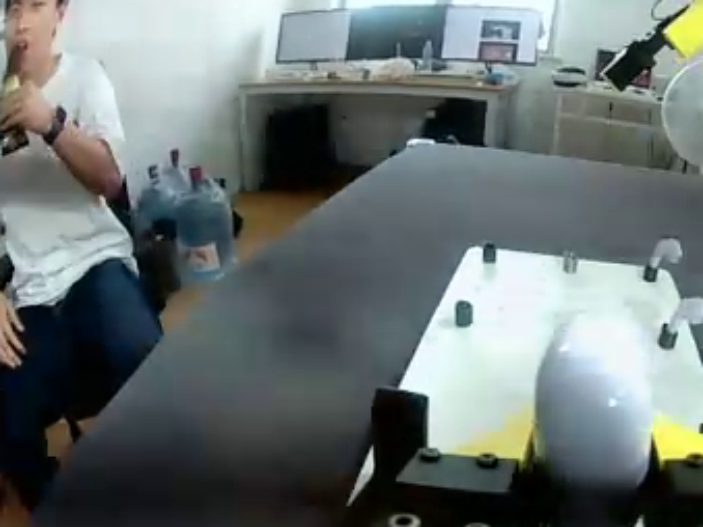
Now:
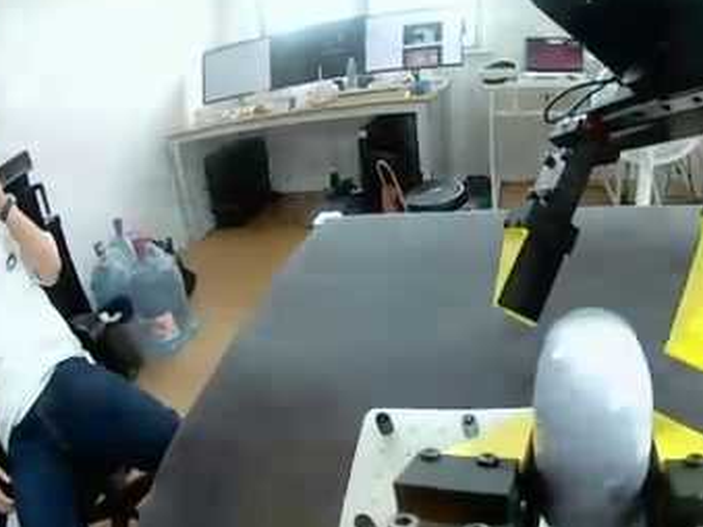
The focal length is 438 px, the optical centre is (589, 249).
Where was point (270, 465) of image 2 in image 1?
[359, 279]
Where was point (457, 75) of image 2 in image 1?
[529, 74]
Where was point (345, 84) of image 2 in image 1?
[420, 65]
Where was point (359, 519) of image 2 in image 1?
[459, 307]
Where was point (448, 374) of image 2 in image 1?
[544, 242]
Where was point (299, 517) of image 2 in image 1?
[385, 316]
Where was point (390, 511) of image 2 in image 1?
[487, 313]
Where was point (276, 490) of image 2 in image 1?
[363, 296]
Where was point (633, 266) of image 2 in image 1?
[702, 209]
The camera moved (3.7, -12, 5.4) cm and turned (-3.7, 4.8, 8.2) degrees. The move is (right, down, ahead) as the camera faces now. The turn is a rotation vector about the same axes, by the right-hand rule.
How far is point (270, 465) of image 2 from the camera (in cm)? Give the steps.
Same point in image 1: (359, 279)
Lens distortion: too large to triangulate
Depth ≈ 21.3 cm
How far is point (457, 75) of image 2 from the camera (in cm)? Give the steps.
Same point in image 1: (529, 74)
Lens distortion: too large to triangulate
Depth ≈ 232.7 cm
